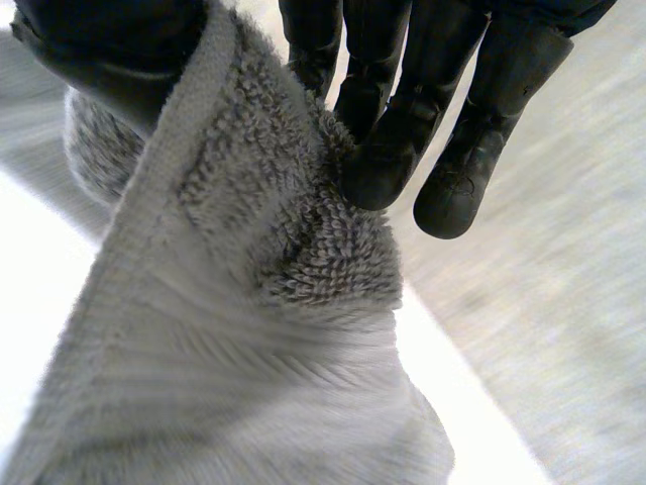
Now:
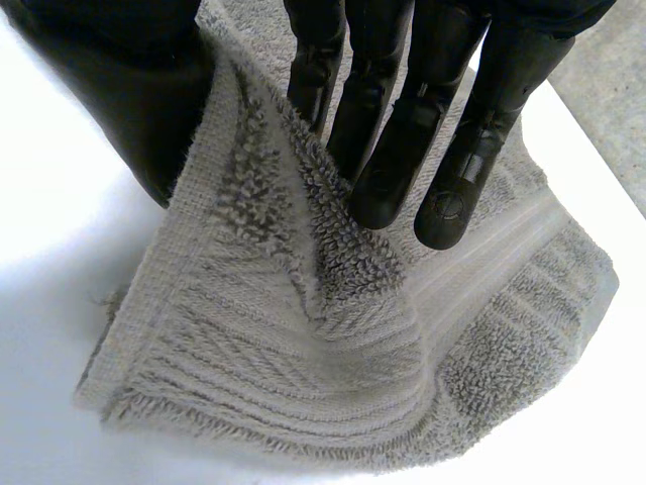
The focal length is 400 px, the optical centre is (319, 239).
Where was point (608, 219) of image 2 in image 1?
[419, 387]
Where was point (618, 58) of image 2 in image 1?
[414, 225]
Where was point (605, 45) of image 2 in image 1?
[403, 214]
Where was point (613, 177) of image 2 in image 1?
[428, 332]
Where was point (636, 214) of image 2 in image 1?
[451, 370]
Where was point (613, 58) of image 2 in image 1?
[411, 225]
